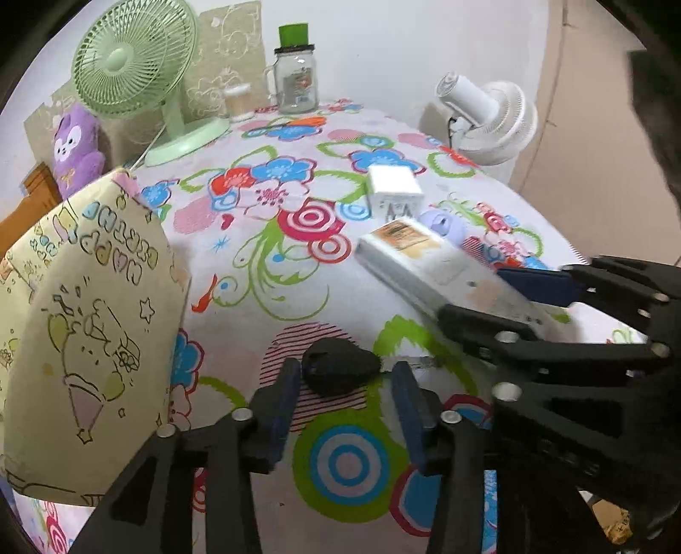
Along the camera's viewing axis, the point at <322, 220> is 19.7 cm out.
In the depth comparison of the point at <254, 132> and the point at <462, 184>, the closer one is the point at <462, 184>.
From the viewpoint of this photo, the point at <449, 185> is 23.1 cm away.
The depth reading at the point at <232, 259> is 17.5 cm.
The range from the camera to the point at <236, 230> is 19.4 cm.
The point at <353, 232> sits 18.7 cm from the camera.
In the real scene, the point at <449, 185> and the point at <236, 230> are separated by 20.6 cm, point to point.
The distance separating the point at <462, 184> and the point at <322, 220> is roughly 15.6 cm.
